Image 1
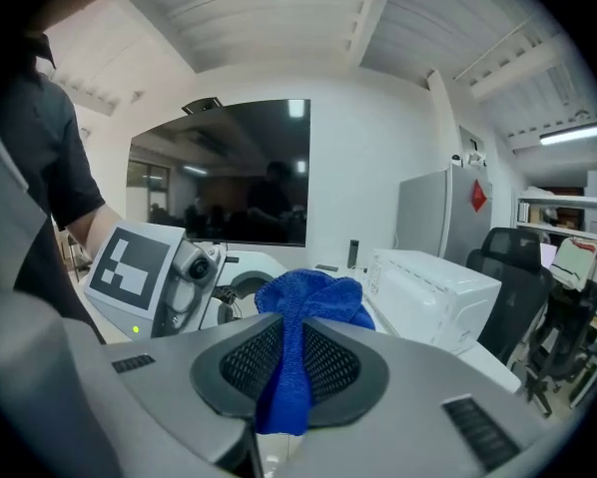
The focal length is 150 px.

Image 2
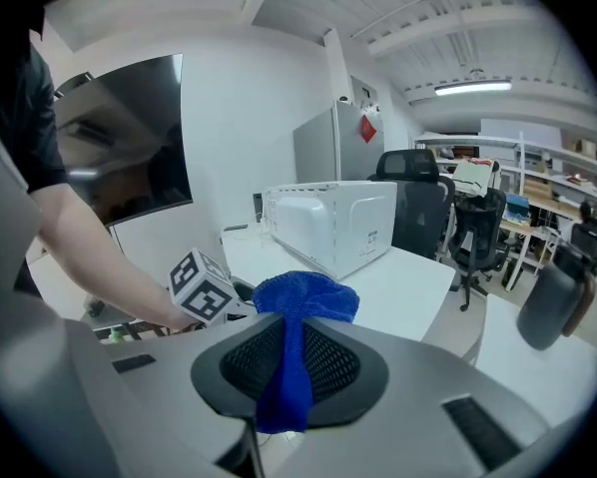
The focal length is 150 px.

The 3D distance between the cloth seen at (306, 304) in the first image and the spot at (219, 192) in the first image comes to 709 millimetres.
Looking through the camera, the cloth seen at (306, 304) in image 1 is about 109 millimetres away.
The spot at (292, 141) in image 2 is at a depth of 1180 millimetres.
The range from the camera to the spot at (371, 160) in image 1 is 1100 millimetres.
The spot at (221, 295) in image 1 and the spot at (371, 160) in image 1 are 1383 millimetres apart.
